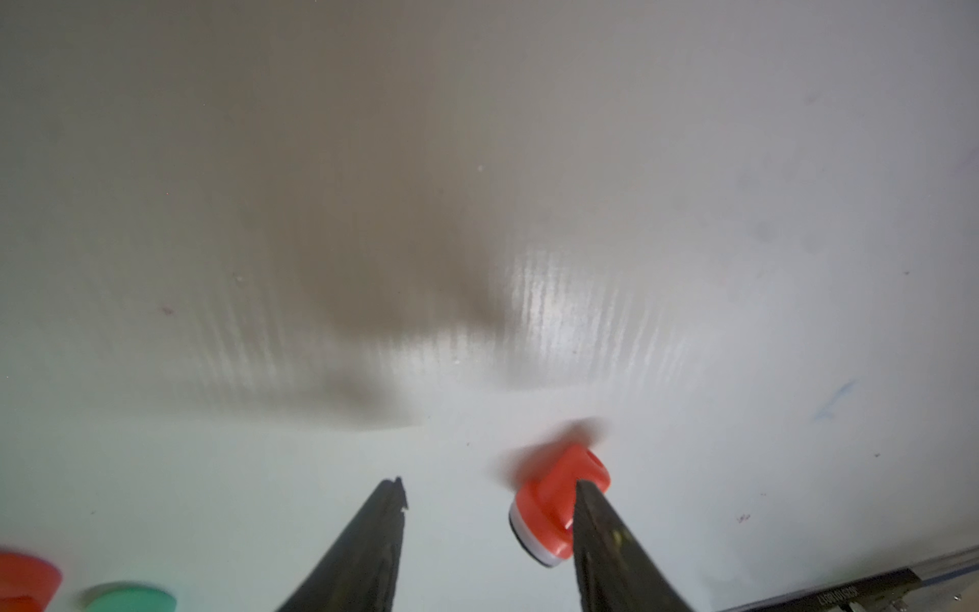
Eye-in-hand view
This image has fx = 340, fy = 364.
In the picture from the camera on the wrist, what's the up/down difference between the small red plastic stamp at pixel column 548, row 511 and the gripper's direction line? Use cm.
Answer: down 3.3
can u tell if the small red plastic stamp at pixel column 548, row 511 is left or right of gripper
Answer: right
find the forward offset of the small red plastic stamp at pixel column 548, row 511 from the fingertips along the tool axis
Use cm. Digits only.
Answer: 1.9
